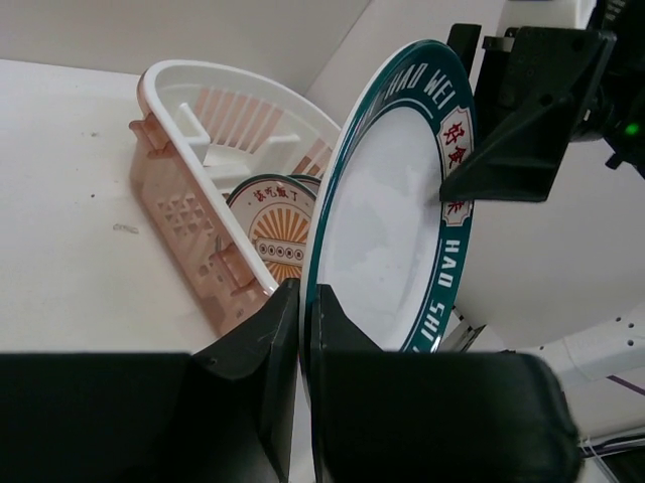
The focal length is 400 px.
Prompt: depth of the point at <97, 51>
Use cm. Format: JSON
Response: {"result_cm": 62.2}

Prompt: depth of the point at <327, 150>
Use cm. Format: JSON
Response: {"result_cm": 66.9}

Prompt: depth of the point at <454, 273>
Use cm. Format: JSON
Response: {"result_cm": 27.5}

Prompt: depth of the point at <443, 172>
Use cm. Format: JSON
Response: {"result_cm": 24.9}

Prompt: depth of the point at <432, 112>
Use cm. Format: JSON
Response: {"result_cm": 21.4}

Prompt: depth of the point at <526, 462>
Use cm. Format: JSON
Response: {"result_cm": 2.9}

